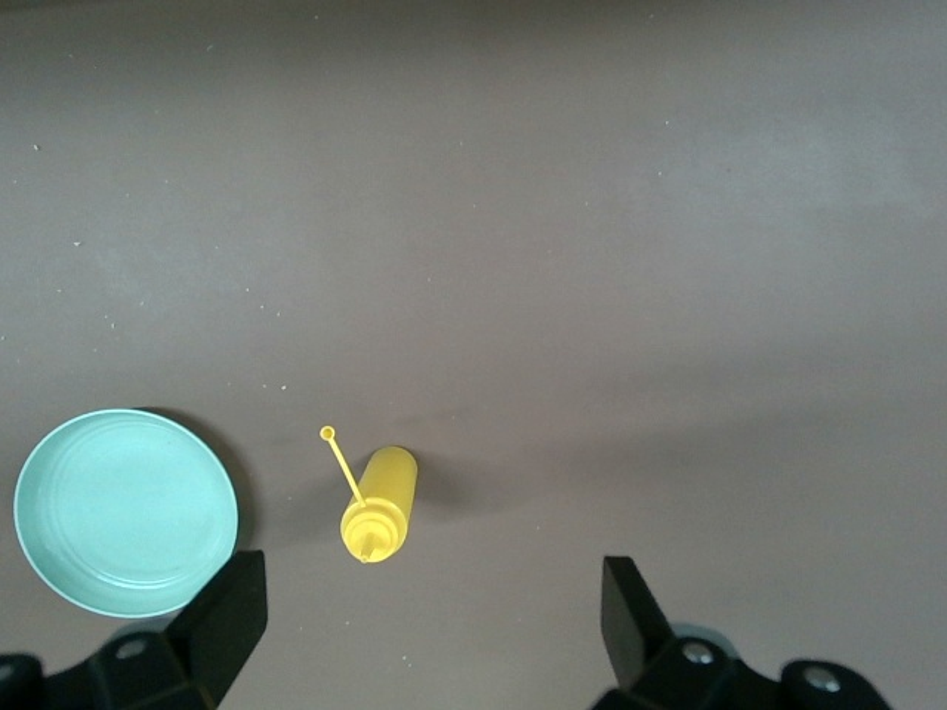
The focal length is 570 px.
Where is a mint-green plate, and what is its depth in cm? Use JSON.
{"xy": [126, 502], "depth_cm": 53.7}
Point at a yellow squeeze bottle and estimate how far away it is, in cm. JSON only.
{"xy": [376, 518], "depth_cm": 40.3}
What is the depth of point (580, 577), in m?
0.566
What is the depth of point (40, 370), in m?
0.525
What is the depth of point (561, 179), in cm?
52.1
